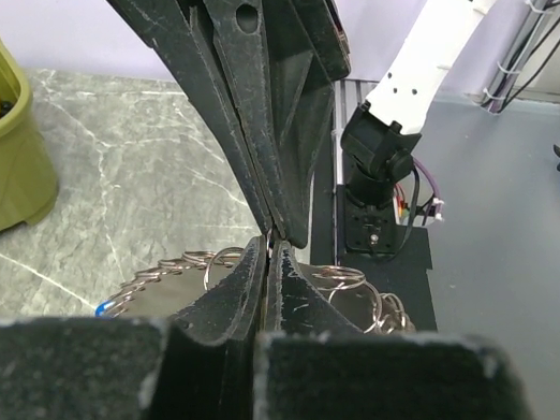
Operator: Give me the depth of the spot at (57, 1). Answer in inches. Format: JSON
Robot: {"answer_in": 28.0}
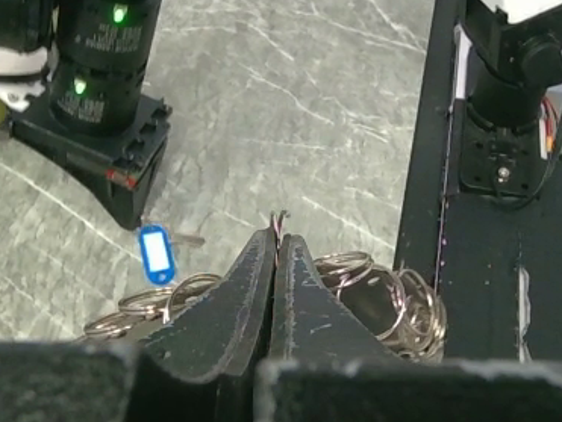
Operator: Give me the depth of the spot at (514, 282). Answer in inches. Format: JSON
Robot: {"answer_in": 18.0}
